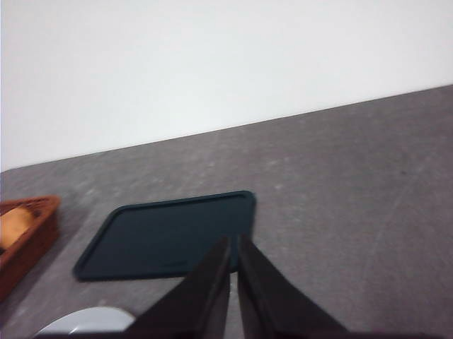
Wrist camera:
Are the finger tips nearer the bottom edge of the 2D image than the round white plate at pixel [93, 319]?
no
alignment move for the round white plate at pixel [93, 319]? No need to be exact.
left by 17 centimeters, down by 23 centimeters
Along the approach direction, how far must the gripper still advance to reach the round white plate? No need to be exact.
19 centimeters
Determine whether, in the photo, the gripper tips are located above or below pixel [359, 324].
above
